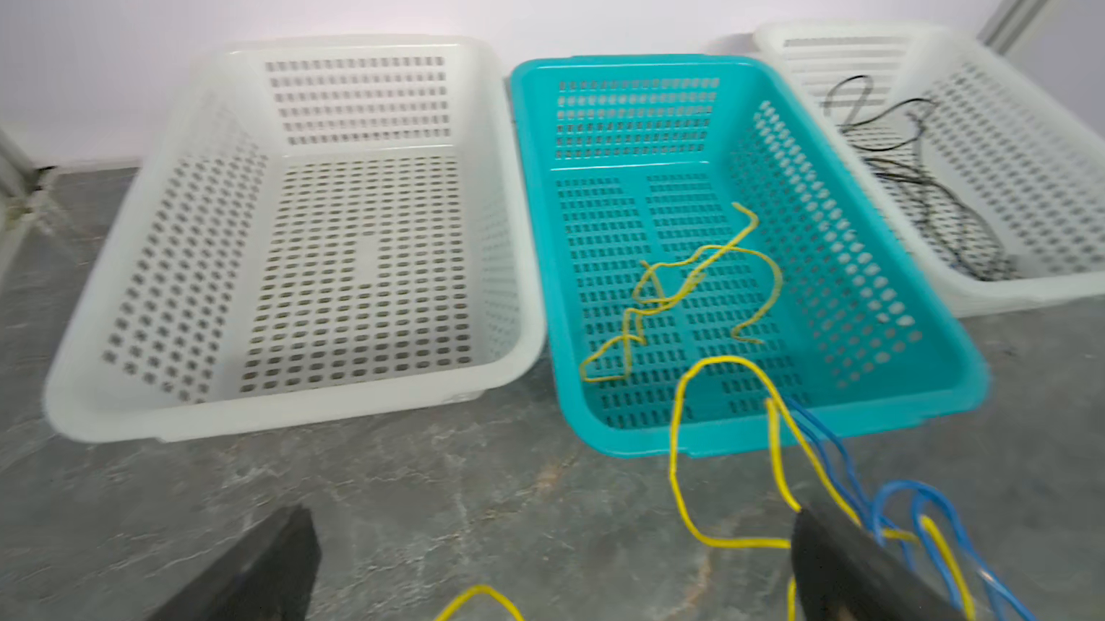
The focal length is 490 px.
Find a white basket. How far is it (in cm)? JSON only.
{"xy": [312, 281], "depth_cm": 41.9}
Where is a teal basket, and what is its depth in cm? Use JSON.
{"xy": [654, 140], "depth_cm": 52.4}
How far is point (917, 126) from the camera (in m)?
0.588
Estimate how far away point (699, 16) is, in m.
0.568
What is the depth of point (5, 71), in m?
0.437
